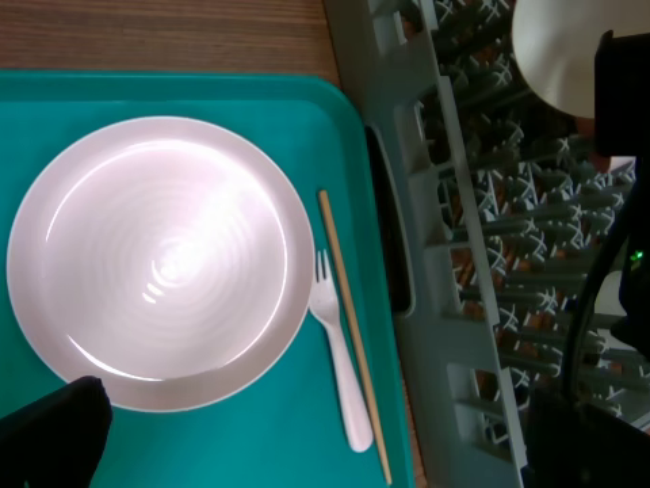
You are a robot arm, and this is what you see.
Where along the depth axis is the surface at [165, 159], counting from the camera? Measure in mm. 289 millimetres.
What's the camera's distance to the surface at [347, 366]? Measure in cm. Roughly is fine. 33 centimetres.
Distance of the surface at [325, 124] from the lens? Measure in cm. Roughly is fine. 35 centimetres.
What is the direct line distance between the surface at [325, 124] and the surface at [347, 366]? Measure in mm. 188 millimetres.
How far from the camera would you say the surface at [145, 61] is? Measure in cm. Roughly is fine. 30 centimetres.
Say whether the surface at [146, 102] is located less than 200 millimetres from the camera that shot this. Nope.
